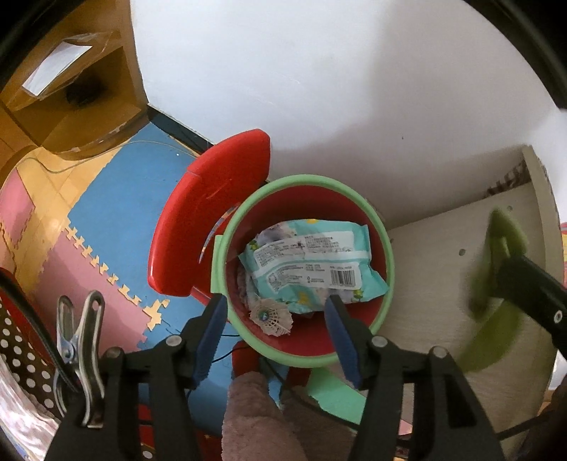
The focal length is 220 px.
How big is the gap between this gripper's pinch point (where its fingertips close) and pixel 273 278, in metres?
0.200

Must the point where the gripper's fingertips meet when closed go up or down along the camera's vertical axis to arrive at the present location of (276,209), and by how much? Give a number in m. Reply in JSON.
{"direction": "up", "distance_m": 0.083}

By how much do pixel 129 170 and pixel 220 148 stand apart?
637 millimetres

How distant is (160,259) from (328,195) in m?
0.240

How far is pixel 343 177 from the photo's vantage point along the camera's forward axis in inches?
18.02

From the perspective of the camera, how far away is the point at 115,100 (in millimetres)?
557

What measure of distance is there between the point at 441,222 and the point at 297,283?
0.938 feet

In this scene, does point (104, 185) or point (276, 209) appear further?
point (104, 185)

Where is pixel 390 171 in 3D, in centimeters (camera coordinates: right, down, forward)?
(22.3, -13.7, 36.0)

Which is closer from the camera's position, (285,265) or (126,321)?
(285,265)

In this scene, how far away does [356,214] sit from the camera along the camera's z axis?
303 millimetres

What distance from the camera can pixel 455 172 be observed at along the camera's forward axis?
257mm

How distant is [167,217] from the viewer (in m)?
0.232

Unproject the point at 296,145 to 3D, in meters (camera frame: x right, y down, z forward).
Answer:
(0.050, -0.218, 0.453)

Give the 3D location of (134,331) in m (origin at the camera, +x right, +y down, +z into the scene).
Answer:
(-0.485, 0.309, 0.591)

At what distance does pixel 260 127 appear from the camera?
46.1cm

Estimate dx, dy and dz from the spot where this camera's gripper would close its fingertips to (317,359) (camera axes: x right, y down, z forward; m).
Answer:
(0.051, 0.104, 0.098)

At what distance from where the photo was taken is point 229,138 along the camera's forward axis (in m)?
0.271

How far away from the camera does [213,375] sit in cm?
64.2

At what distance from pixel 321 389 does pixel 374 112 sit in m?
0.896

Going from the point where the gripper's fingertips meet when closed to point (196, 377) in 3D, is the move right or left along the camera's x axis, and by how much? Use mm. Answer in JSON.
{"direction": "left", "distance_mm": 28}

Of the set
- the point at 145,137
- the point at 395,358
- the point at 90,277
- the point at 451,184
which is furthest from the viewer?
the point at 145,137

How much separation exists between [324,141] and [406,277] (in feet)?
0.999

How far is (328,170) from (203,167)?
312 mm

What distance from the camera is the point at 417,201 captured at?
372 millimetres

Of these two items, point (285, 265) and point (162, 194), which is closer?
point (285, 265)

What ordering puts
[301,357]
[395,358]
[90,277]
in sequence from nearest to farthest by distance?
1. [395,358]
2. [301,357]
3. [90,277]
